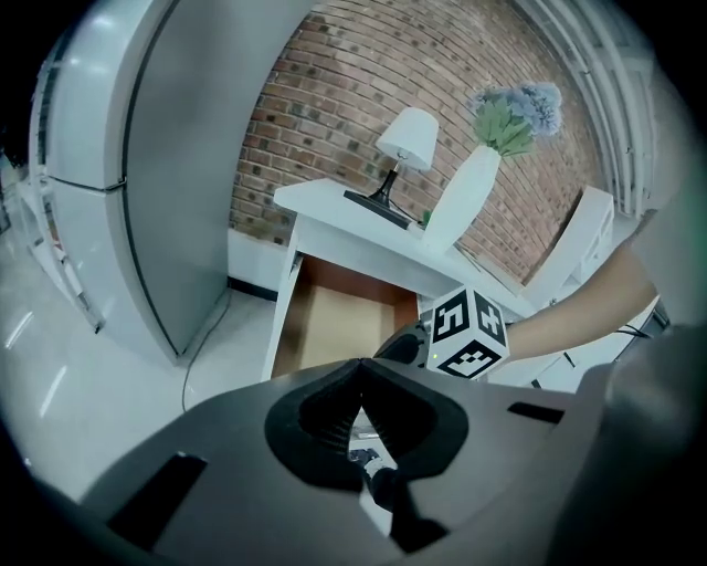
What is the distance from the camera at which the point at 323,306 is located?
38.8cm

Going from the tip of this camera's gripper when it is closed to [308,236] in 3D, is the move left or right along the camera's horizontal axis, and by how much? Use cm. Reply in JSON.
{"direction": "left", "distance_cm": 8.0}

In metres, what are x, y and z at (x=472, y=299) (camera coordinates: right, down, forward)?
(0.118, 0.018, 0.148)

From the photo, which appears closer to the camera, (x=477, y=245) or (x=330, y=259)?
(x=330, y=259)

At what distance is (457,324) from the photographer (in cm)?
14.6

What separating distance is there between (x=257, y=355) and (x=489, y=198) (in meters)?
1.462

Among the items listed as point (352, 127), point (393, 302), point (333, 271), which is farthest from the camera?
point (352, 127)

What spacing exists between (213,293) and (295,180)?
67.2 centimetres

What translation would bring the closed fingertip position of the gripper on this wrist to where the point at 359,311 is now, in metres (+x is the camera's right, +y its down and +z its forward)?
(0.003, 0.023, 0.314)

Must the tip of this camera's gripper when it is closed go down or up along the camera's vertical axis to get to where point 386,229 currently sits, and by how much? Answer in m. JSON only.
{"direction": "up", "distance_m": 0.133}

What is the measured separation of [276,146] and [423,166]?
594 millimetres

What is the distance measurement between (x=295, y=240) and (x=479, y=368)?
11.61 inches

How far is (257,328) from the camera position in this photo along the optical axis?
2.503ft

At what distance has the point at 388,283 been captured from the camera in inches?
16.17

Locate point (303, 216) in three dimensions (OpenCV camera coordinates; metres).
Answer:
(-0.075, -0.094, 0.226)

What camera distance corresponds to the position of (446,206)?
256 millimetres

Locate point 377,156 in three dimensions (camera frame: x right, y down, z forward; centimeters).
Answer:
(9.2, -53.1, 60.9)

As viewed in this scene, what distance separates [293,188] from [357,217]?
101 mm

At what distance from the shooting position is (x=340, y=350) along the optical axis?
0.357 m

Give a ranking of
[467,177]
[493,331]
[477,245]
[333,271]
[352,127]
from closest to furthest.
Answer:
[493,331]
[467,177]
[333,271]
[352,127]
[477,245]

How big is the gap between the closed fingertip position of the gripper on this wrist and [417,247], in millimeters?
194

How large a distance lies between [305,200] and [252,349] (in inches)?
30.95

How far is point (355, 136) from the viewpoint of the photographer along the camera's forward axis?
0.555m

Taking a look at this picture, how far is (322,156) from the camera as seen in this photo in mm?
591

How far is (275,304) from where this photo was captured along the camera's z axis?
0.890 meters

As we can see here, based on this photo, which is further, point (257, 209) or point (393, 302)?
point (257, 209)

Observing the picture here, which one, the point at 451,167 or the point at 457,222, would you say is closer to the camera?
the point at 457,222
